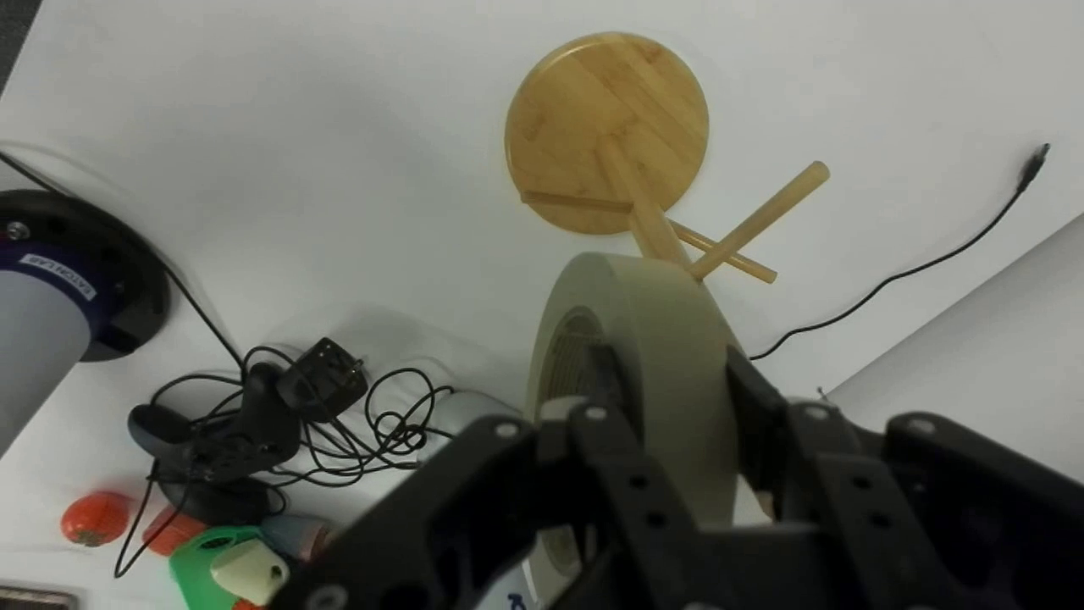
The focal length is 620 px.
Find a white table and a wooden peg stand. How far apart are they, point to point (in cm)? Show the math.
White table: at (373, 169), depth ~ 49.6 cm
Wooden peg stand: at (610, 102), depth ~ 47.4 cm
Difference across the image ~ 19.3 cm
Depth difference = 49.6 - 47.4 = 2.2 cm
Total distance = sqrt(difference across the image**2 + depth difference**2) = sqrt(19.3**2 + 2.2**2) = 19.4 cm
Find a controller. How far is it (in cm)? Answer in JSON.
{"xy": [238, 432], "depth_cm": 57.6}
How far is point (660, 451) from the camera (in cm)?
14.7
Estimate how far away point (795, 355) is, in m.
0.667
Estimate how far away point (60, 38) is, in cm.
42.2
